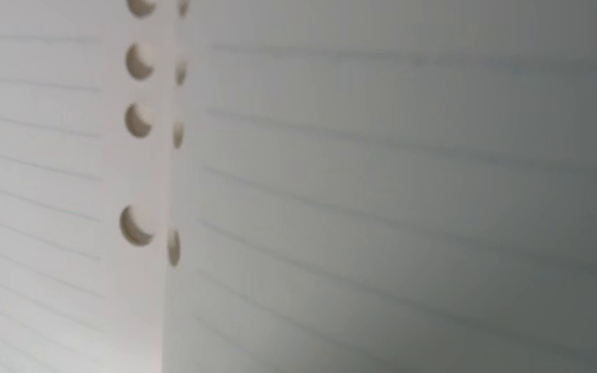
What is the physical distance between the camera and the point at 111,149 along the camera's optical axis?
3.43 inches

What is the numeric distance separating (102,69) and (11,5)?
2.7 centimetres

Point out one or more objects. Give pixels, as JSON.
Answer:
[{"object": "lifted page", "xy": [522, 187]}]

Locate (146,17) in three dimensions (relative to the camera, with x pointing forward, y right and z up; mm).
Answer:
(80, -26, 27)

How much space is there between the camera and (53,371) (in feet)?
0.35

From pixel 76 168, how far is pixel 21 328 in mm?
49

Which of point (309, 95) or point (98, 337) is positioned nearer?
point (309, 95)

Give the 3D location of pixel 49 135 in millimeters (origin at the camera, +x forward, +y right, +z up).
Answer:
(91, -52, 11)

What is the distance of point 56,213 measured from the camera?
95 mm

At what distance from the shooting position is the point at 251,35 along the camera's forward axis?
72 millimetres

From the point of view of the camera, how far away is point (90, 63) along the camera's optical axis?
0.09 m

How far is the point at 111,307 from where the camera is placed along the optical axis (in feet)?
0.32

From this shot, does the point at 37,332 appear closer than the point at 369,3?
No

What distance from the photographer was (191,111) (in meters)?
0.08

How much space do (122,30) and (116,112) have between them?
13 millimetres

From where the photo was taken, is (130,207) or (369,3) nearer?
(369,3)

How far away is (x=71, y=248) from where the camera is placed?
96 millimetres
